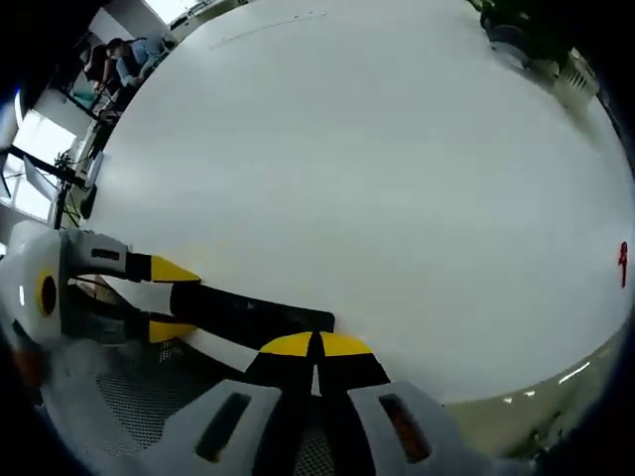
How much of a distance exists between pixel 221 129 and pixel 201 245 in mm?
138

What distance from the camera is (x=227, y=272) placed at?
6.56 inches

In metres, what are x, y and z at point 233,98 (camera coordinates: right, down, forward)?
(-0.109, -0.184, 0.215)

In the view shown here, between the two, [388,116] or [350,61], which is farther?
[350,61]

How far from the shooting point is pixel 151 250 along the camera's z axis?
0.20 meters

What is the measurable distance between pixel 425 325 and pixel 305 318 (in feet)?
0.28

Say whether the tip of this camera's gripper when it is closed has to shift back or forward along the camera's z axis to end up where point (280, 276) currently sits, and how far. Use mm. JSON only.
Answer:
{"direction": "forward", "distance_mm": 28}

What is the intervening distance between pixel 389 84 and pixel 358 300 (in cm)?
21.3

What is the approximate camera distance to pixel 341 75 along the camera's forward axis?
0.18 meters

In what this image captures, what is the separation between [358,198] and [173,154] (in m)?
0.26

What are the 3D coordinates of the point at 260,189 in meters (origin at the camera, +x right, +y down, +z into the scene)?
(-0.049, -0.042, 0.174)

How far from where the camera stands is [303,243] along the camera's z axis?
15.6cm

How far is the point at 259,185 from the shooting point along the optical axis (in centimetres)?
17.5

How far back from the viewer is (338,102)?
0.17 metres

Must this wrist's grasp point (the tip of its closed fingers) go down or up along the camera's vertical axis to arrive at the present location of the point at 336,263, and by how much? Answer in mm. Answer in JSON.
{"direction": "up", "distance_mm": 38}

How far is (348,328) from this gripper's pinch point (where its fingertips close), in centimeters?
1.6

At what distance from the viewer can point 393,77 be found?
168 millimetres

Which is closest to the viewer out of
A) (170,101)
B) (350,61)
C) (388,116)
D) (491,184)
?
(491,184)

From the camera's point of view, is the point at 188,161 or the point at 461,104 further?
the point at 188,161

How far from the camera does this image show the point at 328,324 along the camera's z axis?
12.9 centimetres

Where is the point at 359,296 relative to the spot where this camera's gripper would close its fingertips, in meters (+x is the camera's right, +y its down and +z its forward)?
(0.018, -0.016, 0.012)

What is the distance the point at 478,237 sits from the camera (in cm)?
12.5

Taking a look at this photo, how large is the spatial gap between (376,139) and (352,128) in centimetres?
2.4

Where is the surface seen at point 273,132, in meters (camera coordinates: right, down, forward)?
(-0.043, -0.105, 0.184)

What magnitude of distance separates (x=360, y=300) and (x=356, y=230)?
50 millimetres

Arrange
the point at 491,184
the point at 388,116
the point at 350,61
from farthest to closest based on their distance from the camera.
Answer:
the point at 350,61 > the point at 388,116 > the point at 491,184
